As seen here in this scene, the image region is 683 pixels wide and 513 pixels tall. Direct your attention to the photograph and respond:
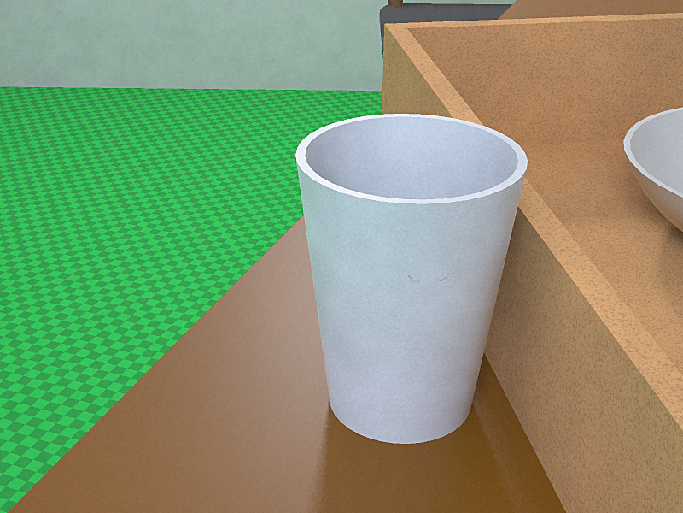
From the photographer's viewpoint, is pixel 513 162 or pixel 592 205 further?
pixel 592 205

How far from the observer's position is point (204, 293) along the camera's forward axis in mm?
1847

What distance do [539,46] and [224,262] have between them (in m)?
1.438

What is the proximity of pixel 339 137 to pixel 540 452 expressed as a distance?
129mm

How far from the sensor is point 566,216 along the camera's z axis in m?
0.504

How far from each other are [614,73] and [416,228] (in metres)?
0.321

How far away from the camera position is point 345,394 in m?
0.349

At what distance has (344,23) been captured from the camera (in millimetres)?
2757

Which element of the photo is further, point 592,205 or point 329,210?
point 592,205

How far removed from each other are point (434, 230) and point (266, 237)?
5.765 ft

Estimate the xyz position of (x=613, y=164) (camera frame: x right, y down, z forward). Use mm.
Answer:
(153, -52, 563)

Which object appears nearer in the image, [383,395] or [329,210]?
[329,210]

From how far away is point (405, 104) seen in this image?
51.2 centimetres

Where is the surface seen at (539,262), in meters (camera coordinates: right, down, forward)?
(0.065, 0.002, 0.330)

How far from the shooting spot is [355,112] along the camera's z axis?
2.692 m

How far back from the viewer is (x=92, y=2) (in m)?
2.734

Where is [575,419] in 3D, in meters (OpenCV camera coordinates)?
(0.072, 0.050, 0.307)

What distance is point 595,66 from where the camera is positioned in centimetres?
57.0

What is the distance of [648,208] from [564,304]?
0.225 metres

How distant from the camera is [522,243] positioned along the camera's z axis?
345mm

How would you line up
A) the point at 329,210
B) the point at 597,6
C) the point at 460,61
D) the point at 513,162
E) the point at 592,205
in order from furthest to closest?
the point at 597,6 > the point at 460,61 > the point at 592,205 > the point at 513,162 > the point at 329,210

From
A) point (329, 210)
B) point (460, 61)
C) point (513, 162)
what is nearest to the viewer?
point (329, 210)

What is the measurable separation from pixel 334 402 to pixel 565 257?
10.1 cm
